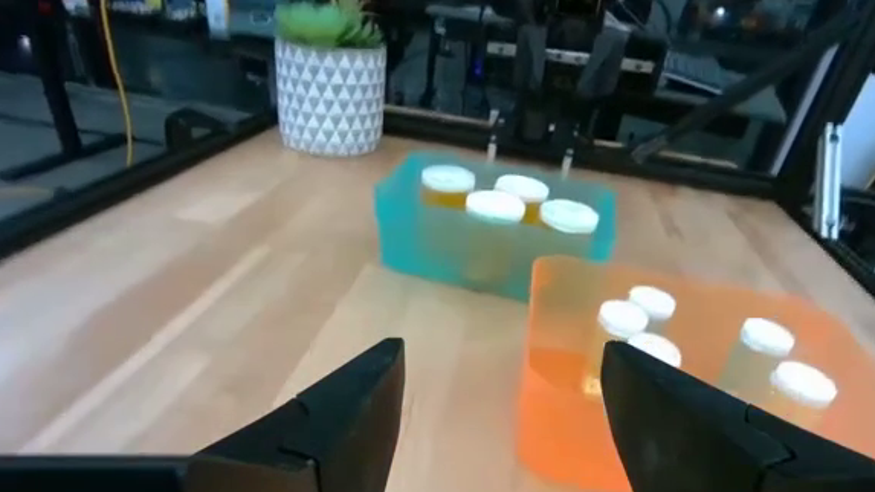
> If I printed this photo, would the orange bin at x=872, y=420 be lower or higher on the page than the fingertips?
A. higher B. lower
B. lower
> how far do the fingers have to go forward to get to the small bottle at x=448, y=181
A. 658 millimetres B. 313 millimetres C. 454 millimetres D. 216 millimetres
B. 313 millimetres
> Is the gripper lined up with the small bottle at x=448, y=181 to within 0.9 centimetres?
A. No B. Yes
A. No
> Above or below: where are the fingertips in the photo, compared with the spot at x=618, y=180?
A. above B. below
B. below
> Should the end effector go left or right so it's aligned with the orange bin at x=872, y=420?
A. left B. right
B. right
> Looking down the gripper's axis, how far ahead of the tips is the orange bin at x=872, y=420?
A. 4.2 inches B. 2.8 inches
A. 4.2 inches
